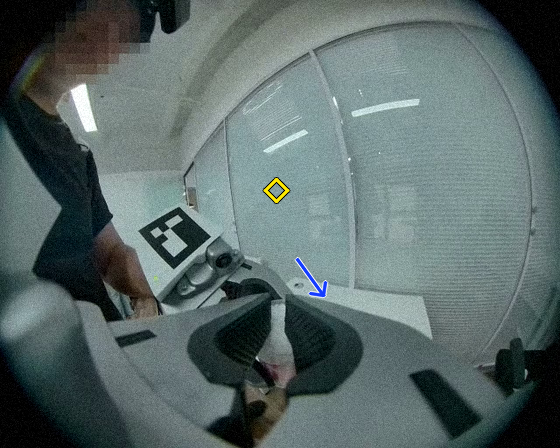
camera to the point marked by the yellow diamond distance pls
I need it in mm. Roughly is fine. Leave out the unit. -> 898
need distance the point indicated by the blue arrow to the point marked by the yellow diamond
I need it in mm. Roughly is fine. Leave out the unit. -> 723
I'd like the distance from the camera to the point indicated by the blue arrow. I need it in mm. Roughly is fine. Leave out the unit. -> 649
